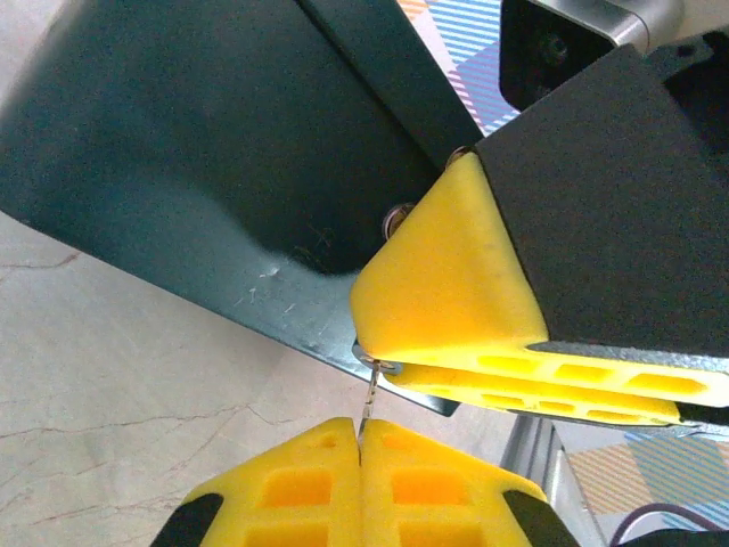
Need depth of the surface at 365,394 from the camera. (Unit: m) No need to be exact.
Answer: About 0.27m
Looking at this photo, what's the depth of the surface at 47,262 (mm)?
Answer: About 146mm
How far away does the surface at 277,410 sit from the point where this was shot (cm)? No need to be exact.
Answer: About 20cm
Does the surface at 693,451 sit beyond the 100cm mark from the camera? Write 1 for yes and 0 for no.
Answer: 0
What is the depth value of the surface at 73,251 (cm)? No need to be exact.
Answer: About 15cm
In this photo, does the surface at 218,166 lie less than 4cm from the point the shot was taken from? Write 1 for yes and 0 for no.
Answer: 0
